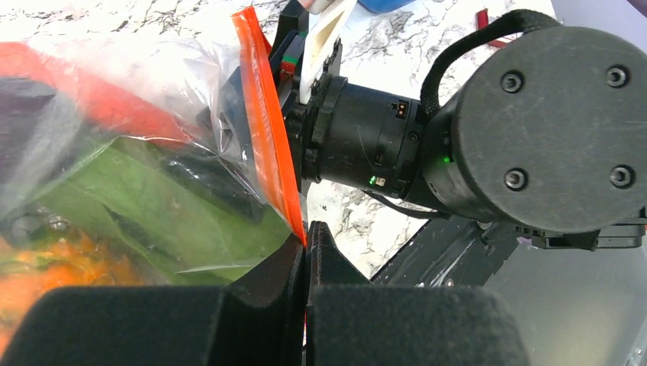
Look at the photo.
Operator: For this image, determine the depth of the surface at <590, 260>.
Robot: 22.0 in.
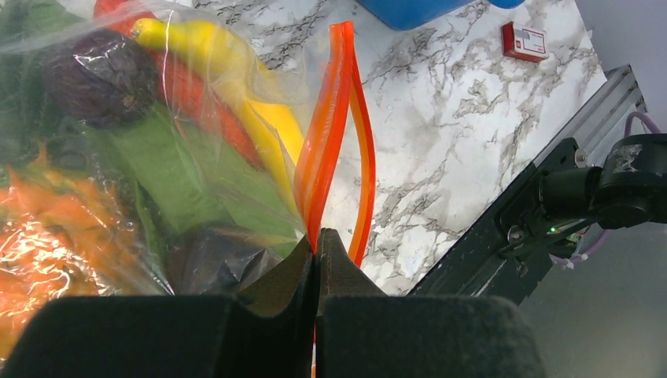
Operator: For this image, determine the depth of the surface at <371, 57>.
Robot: 13.4 in.
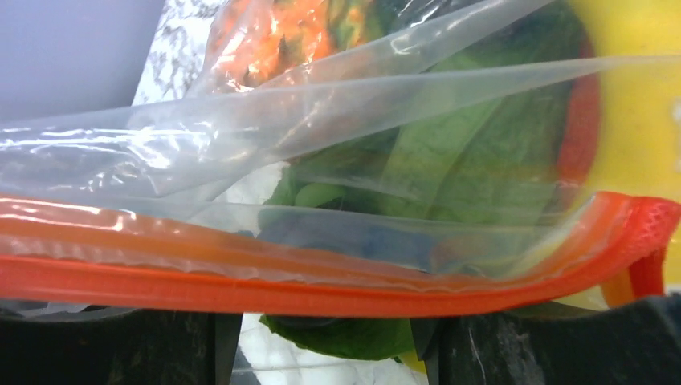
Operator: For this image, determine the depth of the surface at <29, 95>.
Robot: 18.5 in.
